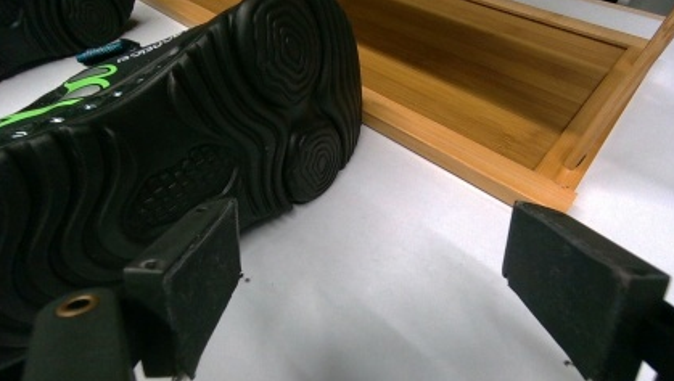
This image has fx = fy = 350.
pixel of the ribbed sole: (197,119)
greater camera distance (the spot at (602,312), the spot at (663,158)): spot at (663,158)
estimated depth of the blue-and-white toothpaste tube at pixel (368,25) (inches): Blue-and-white toothpaste tube not found
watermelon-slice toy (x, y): Can't see any watermelon-slice toy
